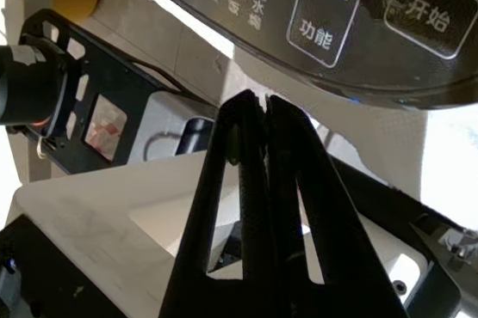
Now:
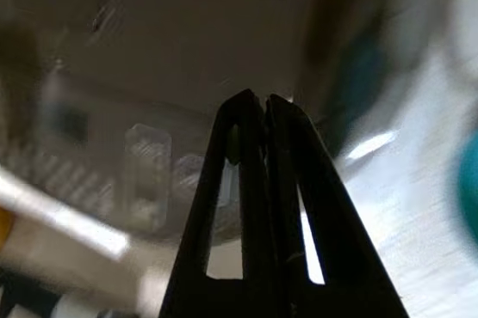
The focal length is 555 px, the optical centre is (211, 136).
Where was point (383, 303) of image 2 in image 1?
on the gripper
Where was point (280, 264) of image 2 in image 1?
on the gripper
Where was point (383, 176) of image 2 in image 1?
out of view
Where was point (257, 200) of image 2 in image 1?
on the gripper
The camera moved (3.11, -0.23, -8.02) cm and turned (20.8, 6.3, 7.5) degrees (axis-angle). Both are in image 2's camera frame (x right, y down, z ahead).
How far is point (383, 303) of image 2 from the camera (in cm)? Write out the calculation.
Match in image 1: it moves with the camera, so can't triangulate
Estimated depth ≈ 7.8 cm
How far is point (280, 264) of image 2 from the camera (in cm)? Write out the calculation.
Match in image 1: it moves with the camera, so can't triangulate
Estimated depth ≈ 8.7 cm
